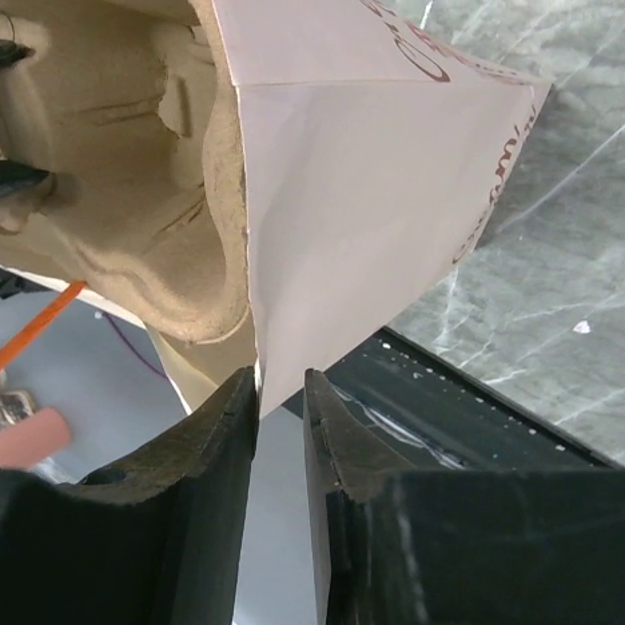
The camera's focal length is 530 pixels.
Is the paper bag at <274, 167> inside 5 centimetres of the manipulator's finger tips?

nope

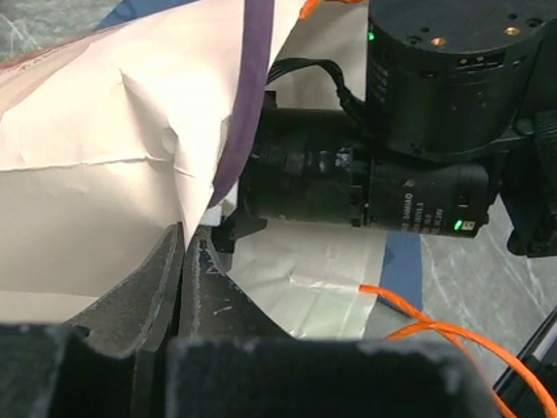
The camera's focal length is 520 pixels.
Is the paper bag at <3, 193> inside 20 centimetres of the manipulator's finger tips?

yep

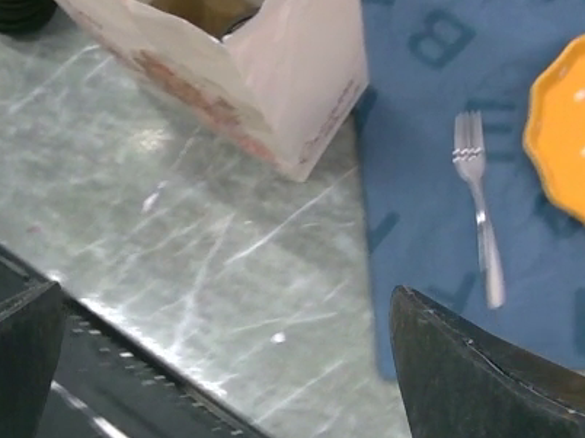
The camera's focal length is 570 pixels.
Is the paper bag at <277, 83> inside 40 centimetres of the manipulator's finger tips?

yep

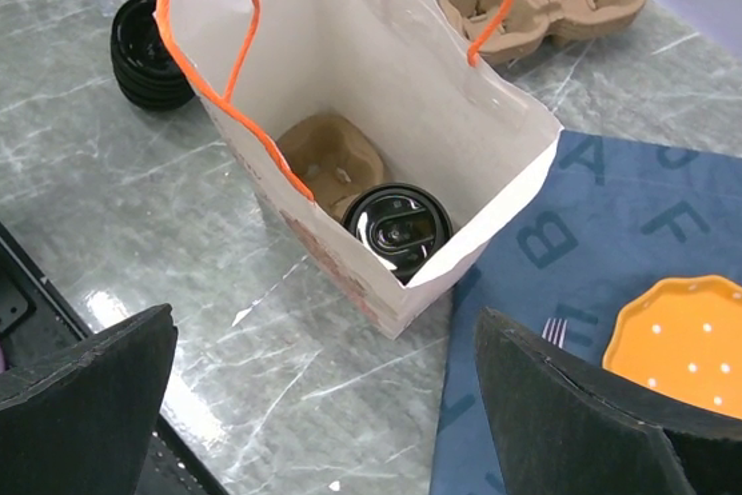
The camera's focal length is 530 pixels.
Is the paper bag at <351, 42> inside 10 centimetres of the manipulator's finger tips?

nope

